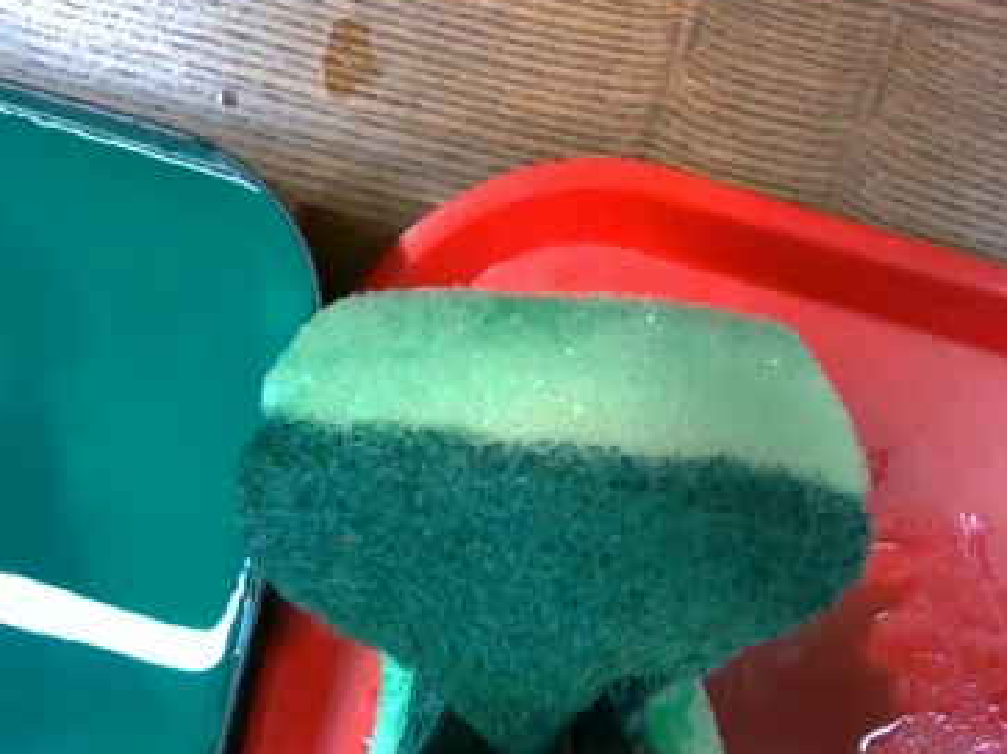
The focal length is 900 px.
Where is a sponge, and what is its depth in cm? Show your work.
Pixel: (553, 480)
Endpoints: (246, 513), (799, 621)
Span in pixels = sqrt((799 - 246)^2 + (621 - 513)^2) = 563 px
Physical span: about 4.8 cm
Distance from the camera = focal length * physical span / span in pixels = 900 * 4.8 / 563 = 7.7 cm
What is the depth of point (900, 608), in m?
0.190
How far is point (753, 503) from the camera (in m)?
0.073
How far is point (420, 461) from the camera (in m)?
0.072
